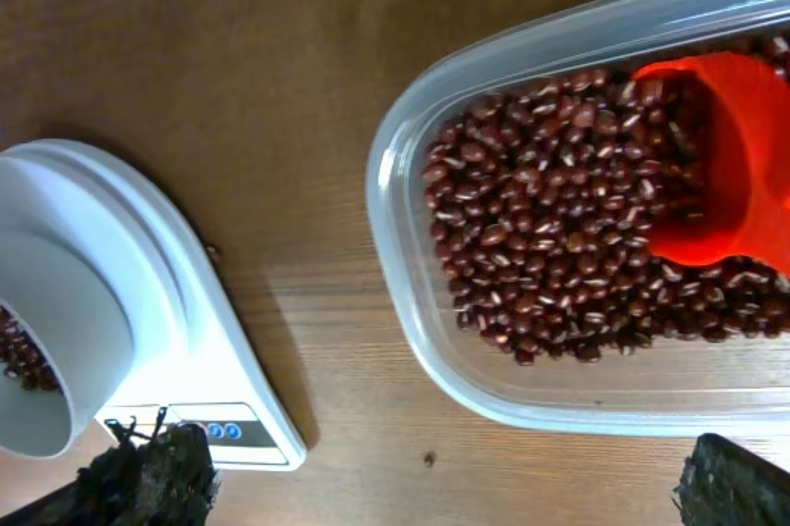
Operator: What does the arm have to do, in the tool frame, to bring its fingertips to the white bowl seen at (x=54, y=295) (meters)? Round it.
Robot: 0.18 meters left / 0.03 meters down / 0.12 meters forward.
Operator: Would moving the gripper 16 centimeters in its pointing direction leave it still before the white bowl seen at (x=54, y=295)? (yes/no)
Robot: No.
